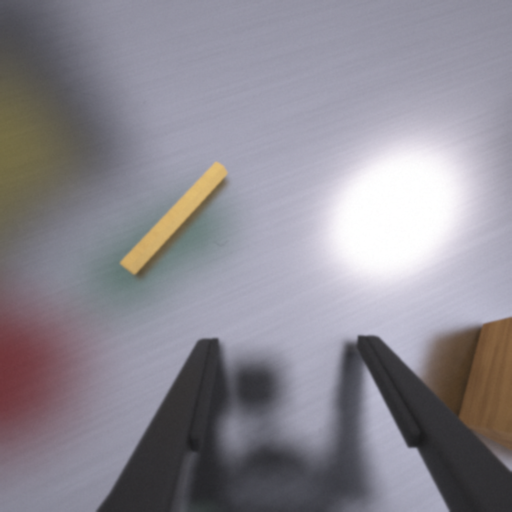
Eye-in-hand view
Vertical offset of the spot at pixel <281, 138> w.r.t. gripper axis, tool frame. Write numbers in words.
up seven centimetres
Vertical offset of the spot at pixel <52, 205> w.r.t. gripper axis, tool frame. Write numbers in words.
up four centimetres
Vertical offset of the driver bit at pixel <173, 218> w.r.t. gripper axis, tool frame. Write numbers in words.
up four centimetres
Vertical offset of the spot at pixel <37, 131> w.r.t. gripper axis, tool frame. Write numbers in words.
up seven centimetres
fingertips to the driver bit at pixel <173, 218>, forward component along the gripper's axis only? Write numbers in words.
three centimetres
